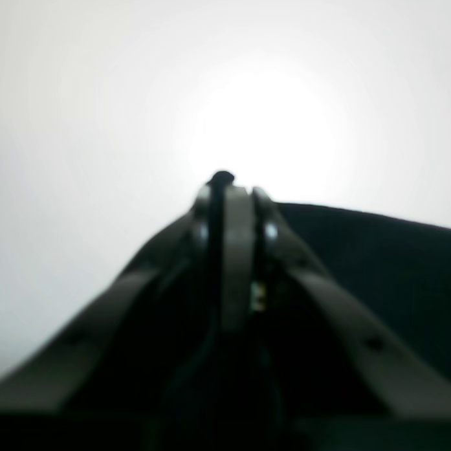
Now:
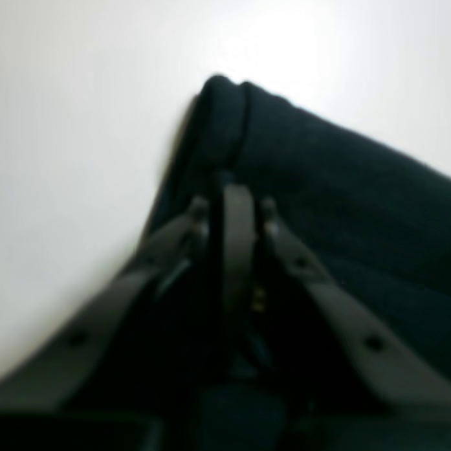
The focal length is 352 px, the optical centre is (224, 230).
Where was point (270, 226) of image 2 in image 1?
on the gripper
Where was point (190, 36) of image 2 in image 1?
out of view
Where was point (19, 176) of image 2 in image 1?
out of view
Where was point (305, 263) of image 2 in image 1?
on the gripper
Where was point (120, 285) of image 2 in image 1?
on the gripper
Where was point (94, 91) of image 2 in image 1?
out of view
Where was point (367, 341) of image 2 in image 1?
on the gripper
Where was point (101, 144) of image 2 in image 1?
out of view
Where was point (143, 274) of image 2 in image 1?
on the gripper
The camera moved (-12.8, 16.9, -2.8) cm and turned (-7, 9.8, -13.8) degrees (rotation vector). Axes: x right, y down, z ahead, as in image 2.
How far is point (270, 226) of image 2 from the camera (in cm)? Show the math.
Same point in image 1: it moves with the camera, so can't triangulate
Depth by eye ≈ 10.4 cm
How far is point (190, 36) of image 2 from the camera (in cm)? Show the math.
Same point in image 1: out of view, so can't triangulate
Depth by eye ≈ 13.0 cm
